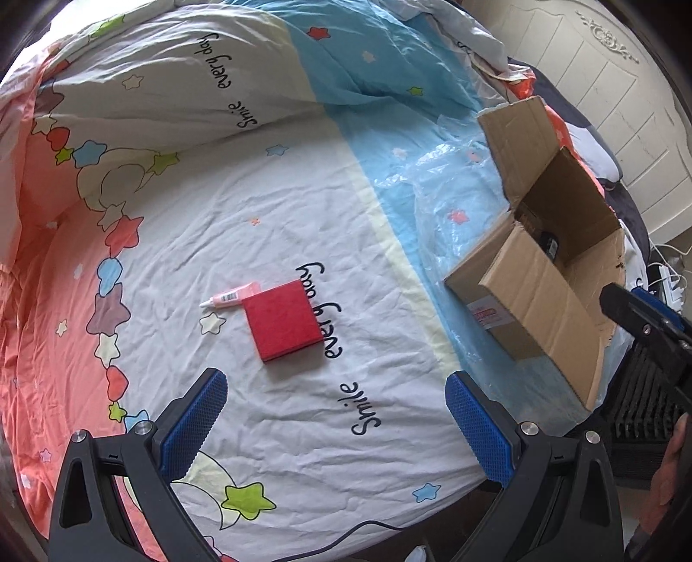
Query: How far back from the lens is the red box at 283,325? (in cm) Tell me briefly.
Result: Close to 26.5 centimeters.
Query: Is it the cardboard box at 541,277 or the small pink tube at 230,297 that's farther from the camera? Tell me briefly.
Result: The small pink tube, I'd say.
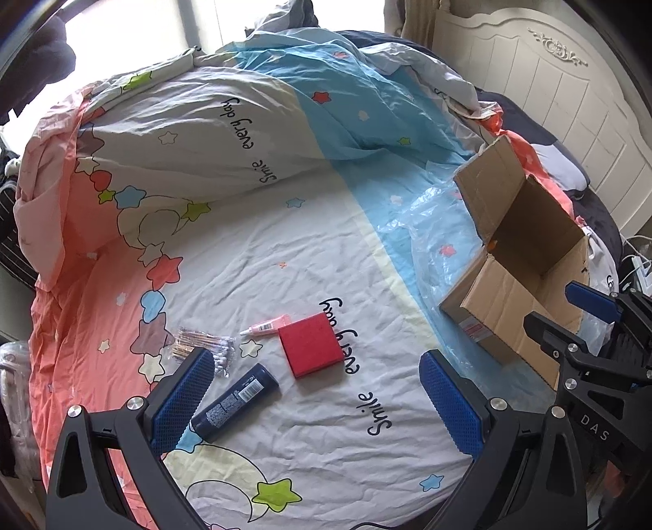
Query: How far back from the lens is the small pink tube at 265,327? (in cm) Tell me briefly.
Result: Close to 35.0 centimeters.
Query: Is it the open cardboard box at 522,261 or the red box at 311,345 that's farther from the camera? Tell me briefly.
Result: The open cardboard box, I'd say.
